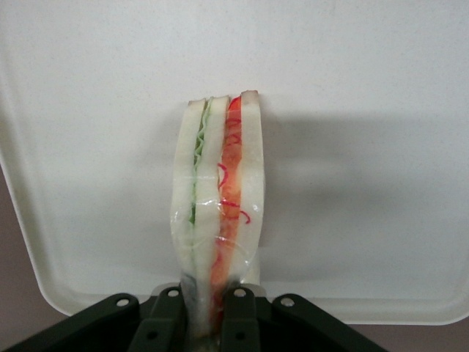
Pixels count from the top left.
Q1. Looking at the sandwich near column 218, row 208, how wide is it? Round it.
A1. Close to 2 inches.

